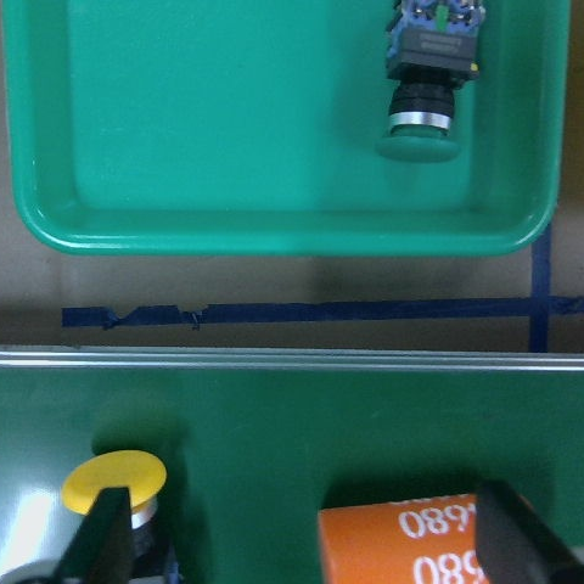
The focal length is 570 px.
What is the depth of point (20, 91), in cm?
24.9
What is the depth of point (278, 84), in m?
0.274
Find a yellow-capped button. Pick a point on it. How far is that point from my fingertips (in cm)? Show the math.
Where the fingertips would meet: at (299, 495), depth: about 16.0 cm
Yellow-capped button: at (135, 469), depth: about 22.0 cm
Forward = object depth - fingertip depth = 22.0 - 16.0 = 6.0 cm
Right of the fingertips: about -5.9 cm
Down from the fingertips: about 1.1 cm
Straight-line distance = sqrt(forward^2 + right^2 + down^2) = sqrt(6.0^2 + (-5.9)^2 + 1.1^2) = 8.5 cm
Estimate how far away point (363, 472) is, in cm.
23.5
